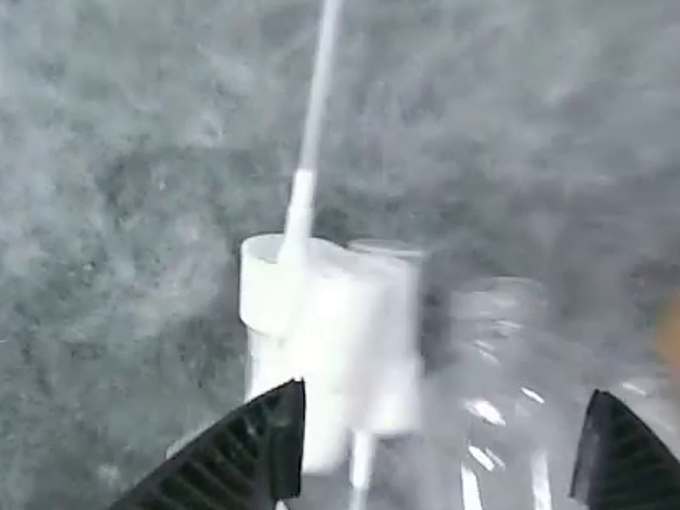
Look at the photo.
whats closer to the camera pixel x=602, y=478 or pixel x=405, y=158
(A) pixel x=602, y=478
(B) pixel x=405, y=158
(A) pixel x=602, y=478
At what distance from the camera does pixel x=532, y=502 appear?
(A) 363 millimeters
(B) 177 millimeters
(B) 177 millimeters
What is the distance between pixel x=439, y=347 and pixel x=532, y=502, measured point to point?
(A) 94 millimeters
(B) 24 millimeters
(C) 47 millimeters
(D) 12 millimeters
(C) 47 millimeters
what depth is pixel x=369, y=92 at
(A) 48 millimeters
(B) 157 millimeters
(C) 87 millimeters
(B) 157 millimeters
Please compute the straight-line distance between pixel x=369, y=92 and pixel x=263, y=119.
(A) 99 millimeters
(B) 48 millimeters
(C) 204 millimeters
(D) 23 millimeters
(D) 23 millimeters
How far is pixel x=405, y=158 to pixel x=92, y=155?
(A) 139 millimeters
(B) 68 millimeters
(B) 68 millimeters
Quick one: depth of pixel x=92, y=155?
(A) 87 millimeters
(B) 165 millimeters
(B) 165 millimeters
Give me the range from the camera to pixel x=439, y=347.
(A) 90 millimeters
(B) 598 millimeters
(C) 169 millimeters
(D) 317 millimeters
(C) 169 millimeters
